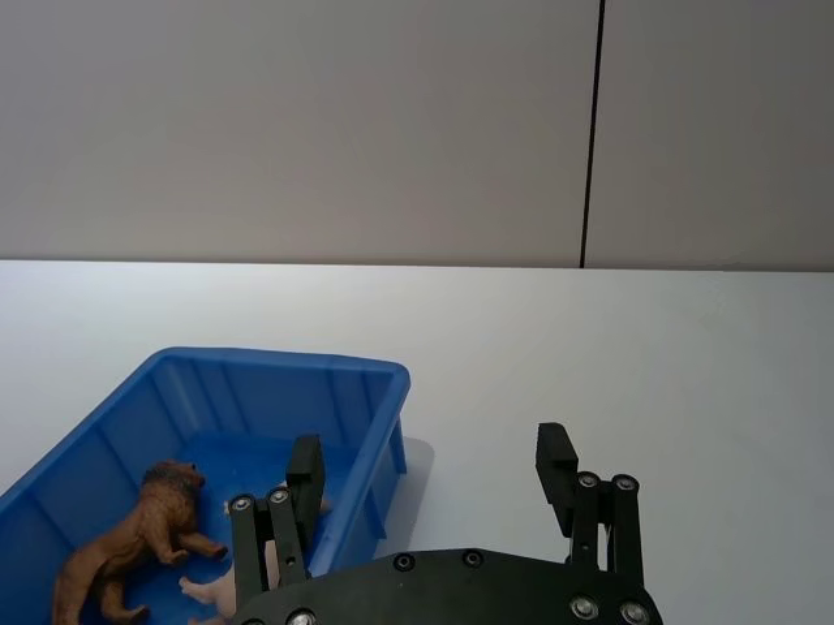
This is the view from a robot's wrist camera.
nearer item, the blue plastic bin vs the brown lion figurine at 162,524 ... the brown lion figurine
